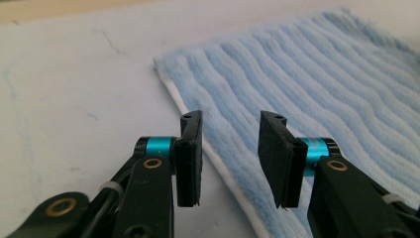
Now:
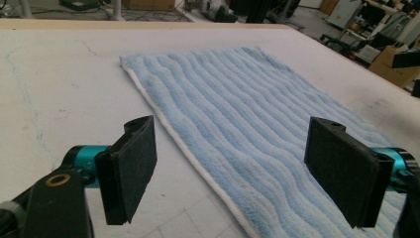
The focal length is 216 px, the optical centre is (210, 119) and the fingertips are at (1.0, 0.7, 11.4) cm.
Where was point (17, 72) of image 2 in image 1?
[17, 101]
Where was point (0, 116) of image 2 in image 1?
out of view
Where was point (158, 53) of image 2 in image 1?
[207, 41]
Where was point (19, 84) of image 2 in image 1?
[18, 124]
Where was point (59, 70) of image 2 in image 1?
[72, 90]
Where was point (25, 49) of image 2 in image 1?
[28, 55]
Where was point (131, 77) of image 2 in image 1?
[171, 95]
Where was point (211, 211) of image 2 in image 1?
out of view
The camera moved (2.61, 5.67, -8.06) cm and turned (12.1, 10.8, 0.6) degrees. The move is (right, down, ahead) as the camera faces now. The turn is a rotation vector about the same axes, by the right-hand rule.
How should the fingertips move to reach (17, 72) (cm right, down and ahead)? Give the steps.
Same point in image 1: (17, 101)
Lens distortion: small
With the camera's turn undone = (17, 101) rotated by (-12.1, -10.8, -0.6) degrees = (-74, 151)
Parallax in x = -74 - 17 = -91 px
Pixels from centre = -74 - 210 = -284 px
Depth = (focal length * move right - pixels from centre * move ahead) / parallax = (216 * 2.61 - (-284) * (-8.06)) / (-91) = (563.76 - 2289.04) / (-91) = -1725.28 / (-91) = 19.0 cm
Right of the camera: about -17.2 cm
Down from the camera: about -4.1 cm
From the fingertips = (right, down, depth) - fingertips = (-17.2, -4.1, 19.0) - (1.0, 0.7, 11.4) = (-18.2, -4.8, 7.6) cm
Between the fingers? no
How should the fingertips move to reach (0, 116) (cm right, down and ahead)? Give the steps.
Same point in image 1: out of view, so can't triangulate
Depth: about 15.2 cm
Right of the camera = (x - centre x) * depth / focal length = (0 - 210) * 15.2 / 216 = -14.8 cm
Down from the camera = (y - centre y) * depth / focal length = (116 - 119) * 15.2 / 216 = -0.2 cm
From the fingertips = (right, down, depth) - fingertips = (-14.8, -0.2, 15.2) - (1.0, 0.7, 11.4) = (-15.8, -0.9, 3.8) cm
Between the fingers? no
